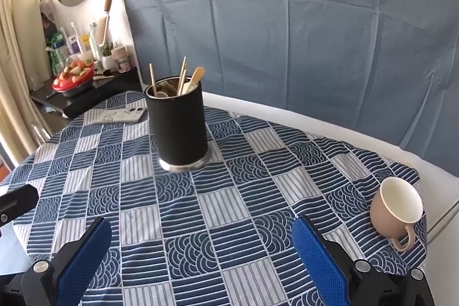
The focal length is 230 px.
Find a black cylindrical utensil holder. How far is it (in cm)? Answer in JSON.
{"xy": [177, 120], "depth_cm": 39.4}
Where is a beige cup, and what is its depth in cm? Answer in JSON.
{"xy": [388, 222], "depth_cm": 24.7}
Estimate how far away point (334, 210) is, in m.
0.341
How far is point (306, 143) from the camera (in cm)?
48.4
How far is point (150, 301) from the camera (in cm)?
26.5
